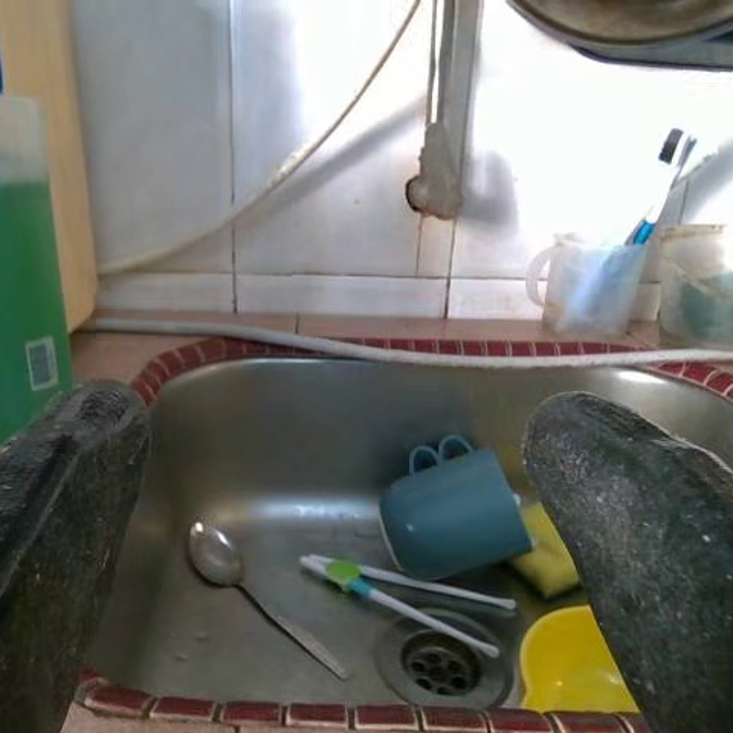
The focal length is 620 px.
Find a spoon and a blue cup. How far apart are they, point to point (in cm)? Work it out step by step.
Spoon: at (216, 556), depth: about 46.5 cm
Blue cup: at (449, 515), depth: about 42.6 cm
Difference across the image: about 17.2 cm
Depth difference = 46.5 - 42.6 = 3.9 cm
Distance = sqrt(difference across the image^2 + depth difference^2) = sqrt(17.2^2 + 3.9^2) = 17.6 cm
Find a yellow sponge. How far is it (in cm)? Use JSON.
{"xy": [547, 568], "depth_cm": 44.6}
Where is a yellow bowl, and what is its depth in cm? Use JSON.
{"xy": [568, 629], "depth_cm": 34.7}
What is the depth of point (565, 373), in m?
0.47
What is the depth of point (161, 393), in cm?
42.7
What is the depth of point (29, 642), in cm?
6.3
